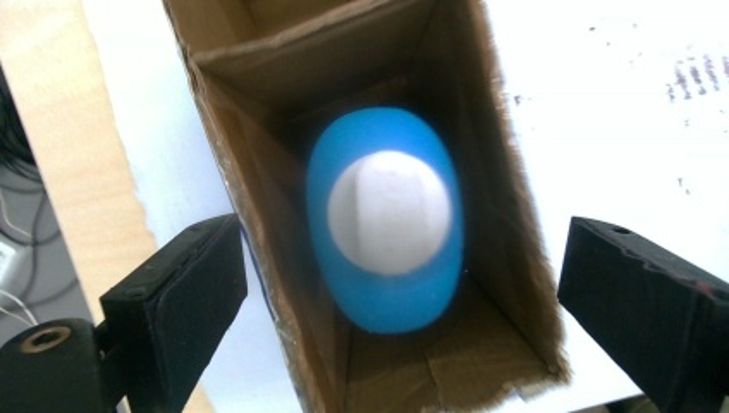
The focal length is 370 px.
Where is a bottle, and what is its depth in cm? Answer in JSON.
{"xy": [387, 214], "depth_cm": 9.5}
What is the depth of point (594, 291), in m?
0.084
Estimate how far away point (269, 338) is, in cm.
30.7
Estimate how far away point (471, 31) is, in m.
0.126
